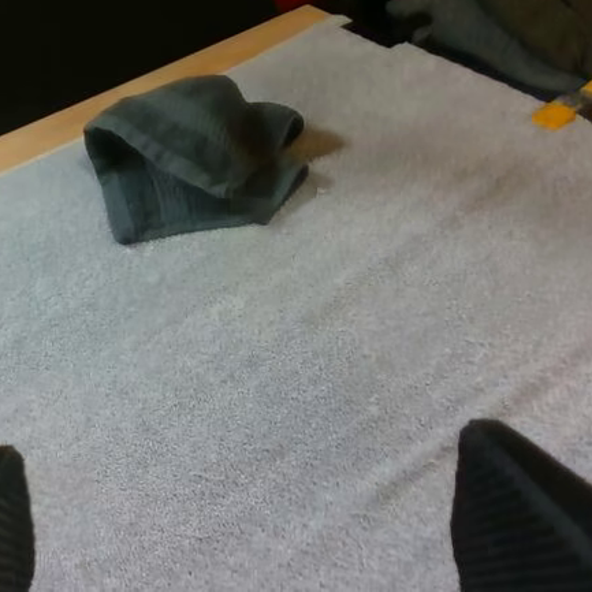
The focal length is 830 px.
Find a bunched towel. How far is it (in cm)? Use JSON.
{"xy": [189, 162], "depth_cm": 62.4}
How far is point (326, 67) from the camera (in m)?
0.79
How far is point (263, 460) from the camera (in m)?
0.46
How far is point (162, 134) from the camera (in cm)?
63.6
